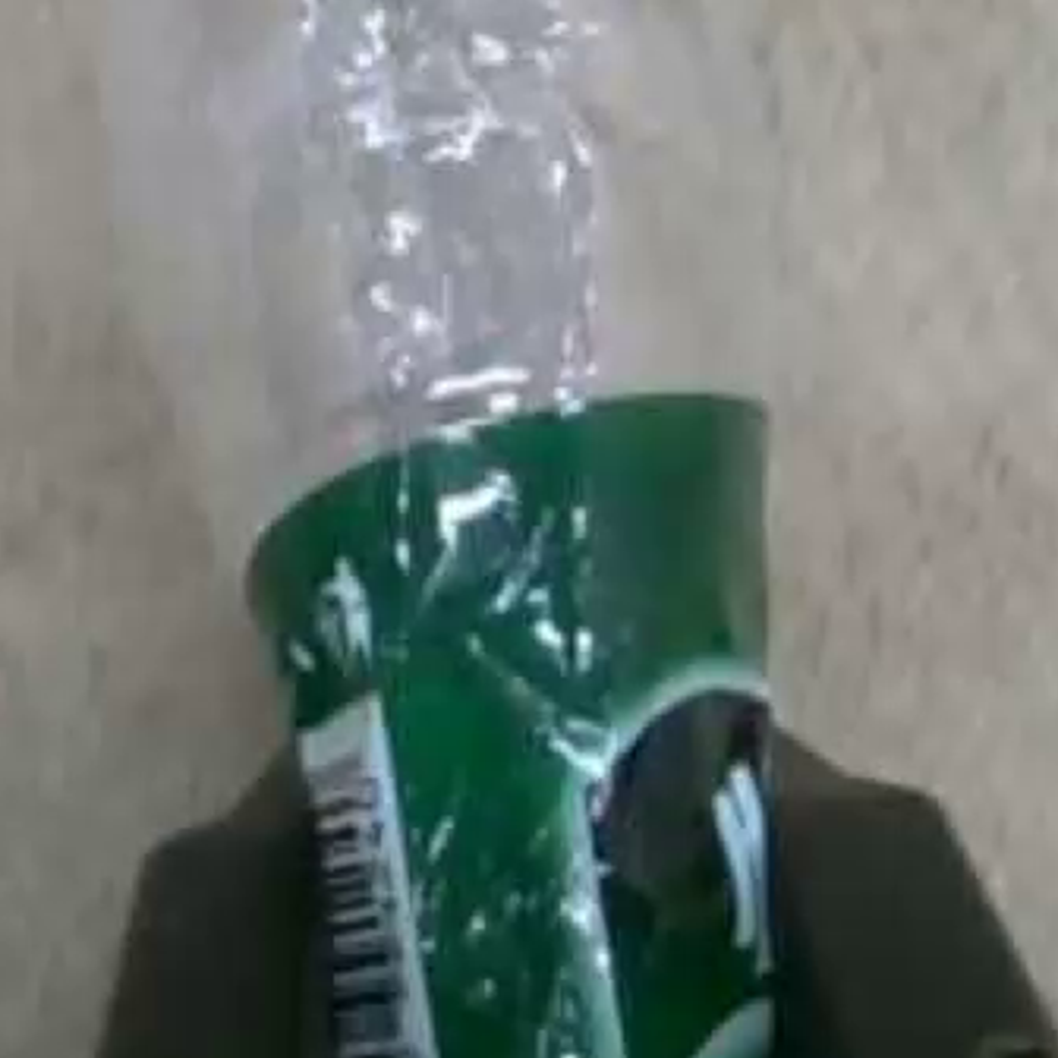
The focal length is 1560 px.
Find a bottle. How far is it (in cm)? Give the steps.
Pixel: (436, 127)
Edge pixels: (242, 576), (761, 514)
Apparent span = sqrt((761 - 242)**2 + (576 - 514)**2) = 523 px
Actual span ~ 3.8 cm
Depth = focal length * actual span / apparent span = 1560 * 3.8 / 523 = 11.3 cm
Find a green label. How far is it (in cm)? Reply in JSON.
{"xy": [521, 609], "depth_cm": 10.5}
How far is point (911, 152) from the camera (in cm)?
18.3
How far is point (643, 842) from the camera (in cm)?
10.4
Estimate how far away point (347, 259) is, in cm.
11.3
